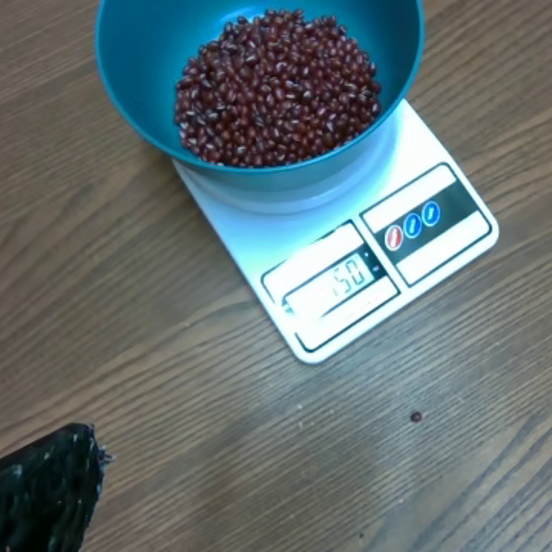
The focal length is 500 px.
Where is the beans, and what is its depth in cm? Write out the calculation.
Location: (273, 85)
Edge pixels: (177, 88), (381, 88)
Apparent size = 381 - 177 = 204 px
Physical size ≈ 12.5 cm
Depth = focal length × physical size / apparent size = 500 × 12.5 / 204 = 30.6 cm
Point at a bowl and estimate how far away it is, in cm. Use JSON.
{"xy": [143, 92], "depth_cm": 27.5}
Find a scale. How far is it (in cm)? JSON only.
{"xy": [440, 223], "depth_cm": 31.5}
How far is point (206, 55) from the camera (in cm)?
30.9
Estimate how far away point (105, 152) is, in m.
0.346
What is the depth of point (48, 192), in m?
0.338
